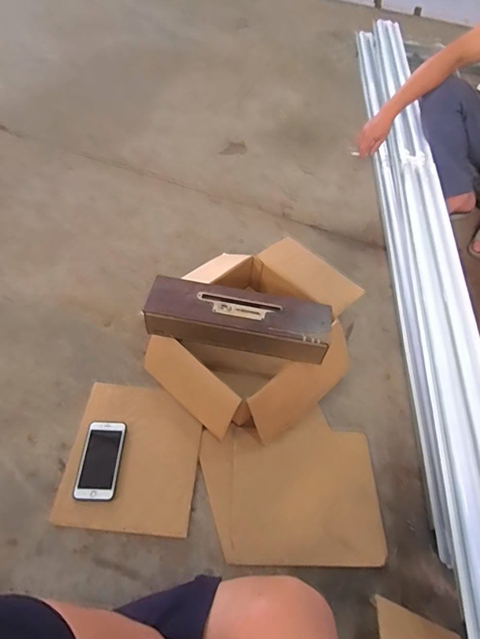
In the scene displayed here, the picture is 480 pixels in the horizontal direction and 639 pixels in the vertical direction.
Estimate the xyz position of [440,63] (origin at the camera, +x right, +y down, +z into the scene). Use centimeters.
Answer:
(61.1, -78.2, 121.0)

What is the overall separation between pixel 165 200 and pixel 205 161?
0.364 metres

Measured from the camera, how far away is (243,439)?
867 mm

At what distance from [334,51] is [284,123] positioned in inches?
37.86

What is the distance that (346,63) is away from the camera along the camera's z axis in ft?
7.240

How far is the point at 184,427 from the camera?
2.868 ft

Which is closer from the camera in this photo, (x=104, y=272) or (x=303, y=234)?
(x=104, y=272)

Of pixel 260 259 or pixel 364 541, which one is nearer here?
pixel 364 541

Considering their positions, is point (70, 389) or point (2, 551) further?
point (70, 389)

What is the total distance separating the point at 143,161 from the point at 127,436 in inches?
43.03

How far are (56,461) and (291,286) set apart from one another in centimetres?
66.5

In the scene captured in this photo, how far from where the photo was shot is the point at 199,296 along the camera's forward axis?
0.823 metres

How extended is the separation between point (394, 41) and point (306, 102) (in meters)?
0.649

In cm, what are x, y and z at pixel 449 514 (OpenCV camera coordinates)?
(35.0, 32.5, 66.2)

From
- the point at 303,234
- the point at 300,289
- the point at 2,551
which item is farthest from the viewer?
the point at 303,234

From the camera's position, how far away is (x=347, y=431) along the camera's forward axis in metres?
0.882

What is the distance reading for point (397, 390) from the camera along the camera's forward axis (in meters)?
0.994

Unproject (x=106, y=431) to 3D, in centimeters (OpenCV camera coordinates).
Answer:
(-28.6, 24.0, 84.9)

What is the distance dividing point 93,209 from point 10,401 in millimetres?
668

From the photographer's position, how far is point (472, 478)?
26.50 inches

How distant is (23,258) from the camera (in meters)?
1.133

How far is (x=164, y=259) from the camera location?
1194 millimetres

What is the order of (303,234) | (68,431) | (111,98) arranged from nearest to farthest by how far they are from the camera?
1. (68,431)
2. (303,234)
3. (111,98)
